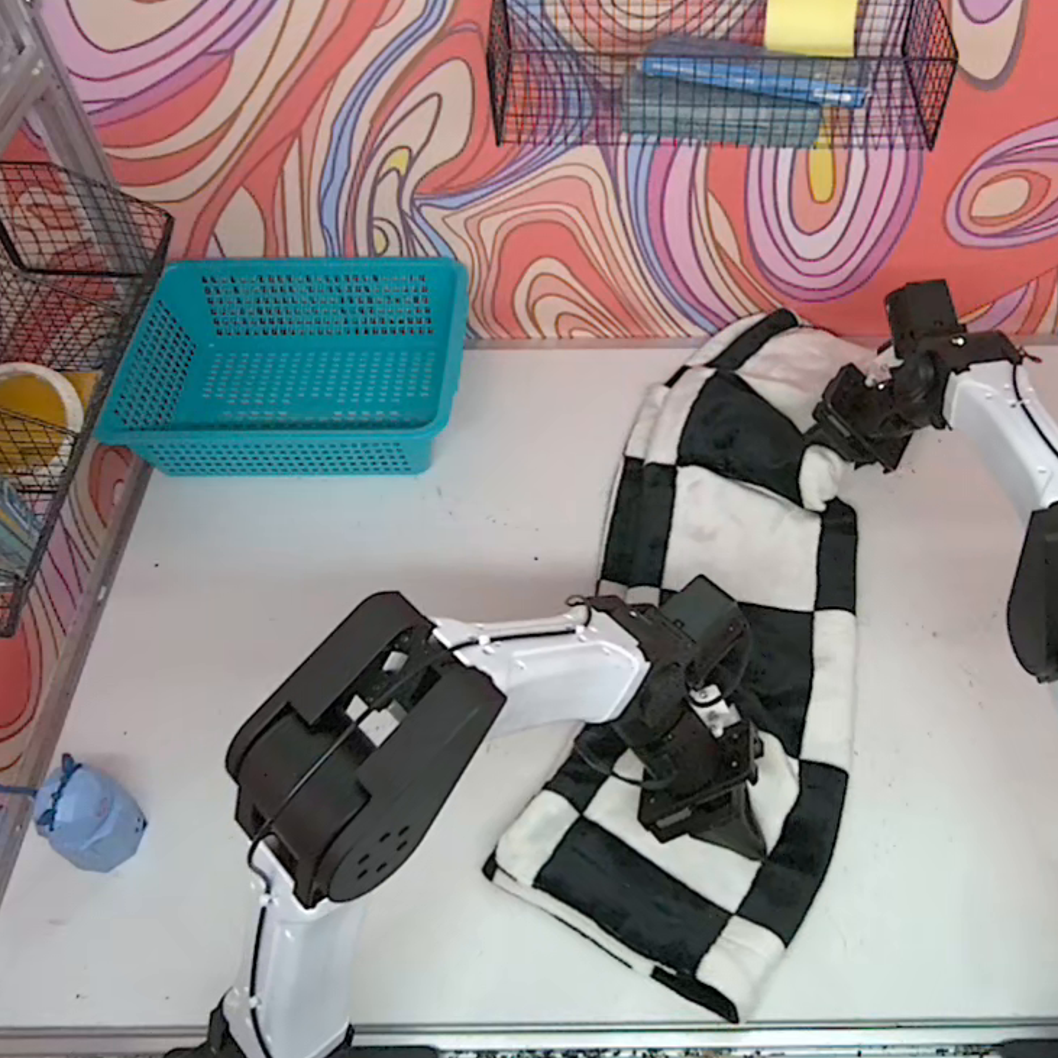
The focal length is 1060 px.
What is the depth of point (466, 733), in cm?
50.6
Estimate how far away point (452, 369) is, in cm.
107.0
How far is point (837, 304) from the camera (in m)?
1.210
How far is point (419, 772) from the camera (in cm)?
50.4
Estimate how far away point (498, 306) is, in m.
1.224
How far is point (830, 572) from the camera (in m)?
1.017
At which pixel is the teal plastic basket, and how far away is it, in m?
(236, 369), 1.202 m
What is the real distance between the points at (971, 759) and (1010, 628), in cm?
19.9
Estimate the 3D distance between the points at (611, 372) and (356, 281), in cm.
30.8
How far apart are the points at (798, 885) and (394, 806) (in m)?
0.451
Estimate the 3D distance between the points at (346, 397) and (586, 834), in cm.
56.5
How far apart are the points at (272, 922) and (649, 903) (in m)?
0.350
